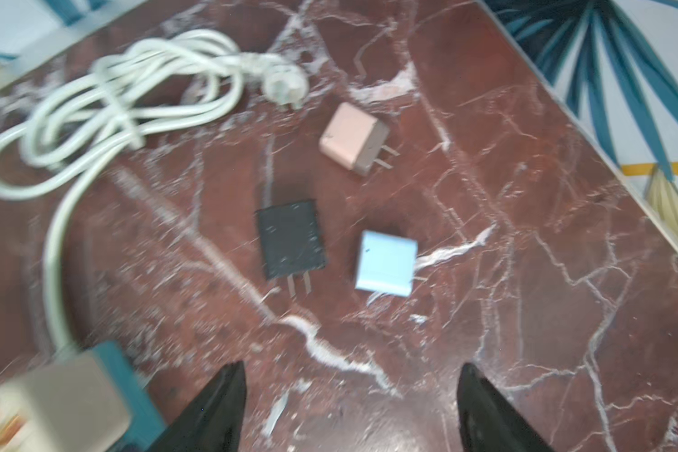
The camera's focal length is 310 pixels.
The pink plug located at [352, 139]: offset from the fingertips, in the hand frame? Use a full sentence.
In the end effector's own frame, reaching the pink plug located at [352, 139] takes a move of 0.3 cm right, 2.1 cm up and 18.1 cm forward.
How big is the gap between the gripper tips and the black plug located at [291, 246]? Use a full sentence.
The black plug located at [291, 246] sits 14.5 cm from the gripper's fingertips.
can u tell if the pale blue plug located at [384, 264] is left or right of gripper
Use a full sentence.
The side of the gripper that the pale blue plug located at [384, 264] is on is the right.
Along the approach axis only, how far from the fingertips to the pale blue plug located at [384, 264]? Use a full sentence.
Measured along the approach axis, the fingertips are short of the pale blue plug located at [384, 264] by 12.9 cm.
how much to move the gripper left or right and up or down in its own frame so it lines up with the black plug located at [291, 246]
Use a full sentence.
Aligning the claw with the black plug located at [291, 246] in the tool frame takes 4.3 cm left and 4.2 cm down.
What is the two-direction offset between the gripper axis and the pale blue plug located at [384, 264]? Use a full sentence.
To line the gripper up with the pale blue plug located at [384, 264] in its own frame, it should move 2.8 cm right and 5.5 cm down.
